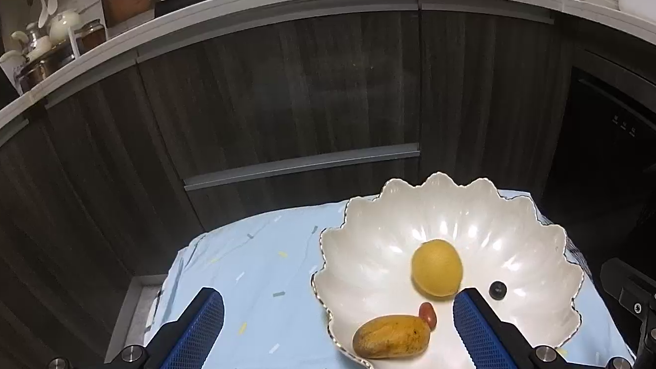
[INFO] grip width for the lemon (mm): 57
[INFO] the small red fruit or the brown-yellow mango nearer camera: brown-yellow mango
